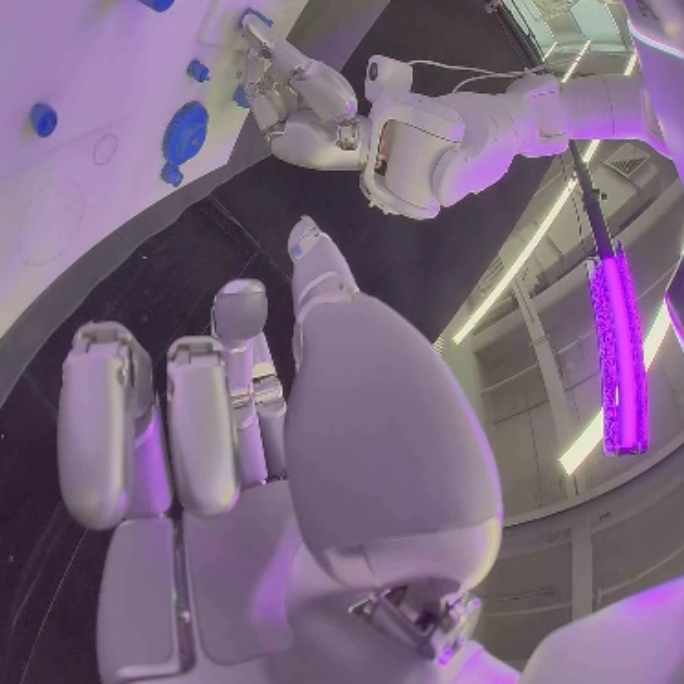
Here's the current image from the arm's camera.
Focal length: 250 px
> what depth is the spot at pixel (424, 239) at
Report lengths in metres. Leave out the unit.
1.137
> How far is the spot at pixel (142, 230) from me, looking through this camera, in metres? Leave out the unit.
0.236
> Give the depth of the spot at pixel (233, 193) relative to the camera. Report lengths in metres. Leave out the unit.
0.781
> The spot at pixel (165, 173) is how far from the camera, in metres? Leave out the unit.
0.200
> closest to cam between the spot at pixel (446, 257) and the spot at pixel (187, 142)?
spot at pixel (187, 142)
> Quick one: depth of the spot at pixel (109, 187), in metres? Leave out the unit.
0.138
